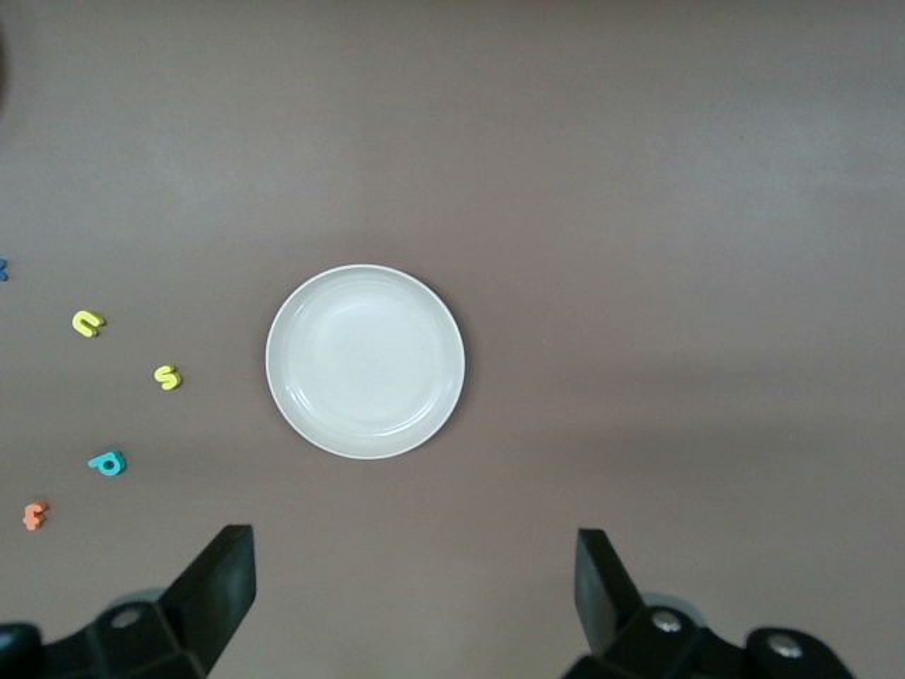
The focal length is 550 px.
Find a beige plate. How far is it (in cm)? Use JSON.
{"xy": [366, 361], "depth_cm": 56.4}
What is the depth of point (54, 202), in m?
0.55
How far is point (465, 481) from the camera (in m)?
0.59
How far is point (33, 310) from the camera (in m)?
0.56
